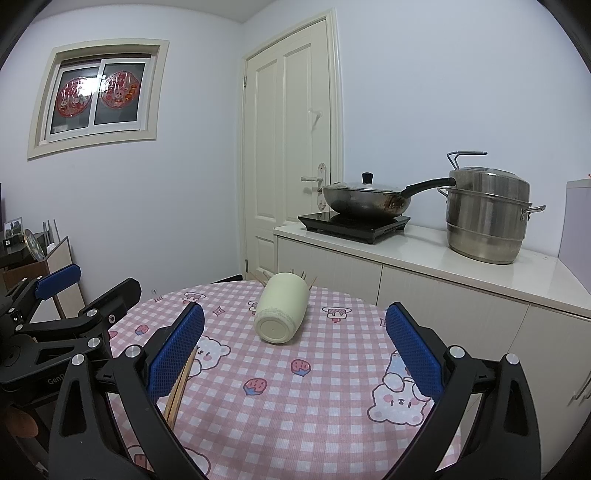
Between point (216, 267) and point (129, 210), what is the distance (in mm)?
833

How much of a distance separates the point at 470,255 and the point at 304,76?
1.246 metres

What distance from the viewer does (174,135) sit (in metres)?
1.313

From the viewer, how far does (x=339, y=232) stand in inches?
25.38

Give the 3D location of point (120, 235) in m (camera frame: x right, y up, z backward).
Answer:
(-1.156, 0.038, -1.195)

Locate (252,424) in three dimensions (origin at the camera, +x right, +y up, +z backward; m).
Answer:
(-0.043, -0.189, -0.175)

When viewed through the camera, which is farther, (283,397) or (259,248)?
(259,248)

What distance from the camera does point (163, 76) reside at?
1.112 meters

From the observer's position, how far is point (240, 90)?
150.4 centimetres

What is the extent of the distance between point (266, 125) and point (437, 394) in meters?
1.602

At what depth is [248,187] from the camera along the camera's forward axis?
1655mm

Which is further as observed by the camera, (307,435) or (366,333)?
(366,333)

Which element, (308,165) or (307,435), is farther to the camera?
(308,165)

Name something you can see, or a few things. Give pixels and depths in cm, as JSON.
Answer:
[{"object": "white counter", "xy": [443, 255], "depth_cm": 50.0}, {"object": "induction hob", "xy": [355, 222], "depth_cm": 67.6}, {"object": "steel steamer pot", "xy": [488, 218], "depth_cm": 40.9}]

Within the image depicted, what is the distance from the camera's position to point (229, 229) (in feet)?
5.836

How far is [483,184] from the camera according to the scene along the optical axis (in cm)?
40.4

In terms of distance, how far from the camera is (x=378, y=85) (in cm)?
82.3

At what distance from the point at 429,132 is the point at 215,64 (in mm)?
1623
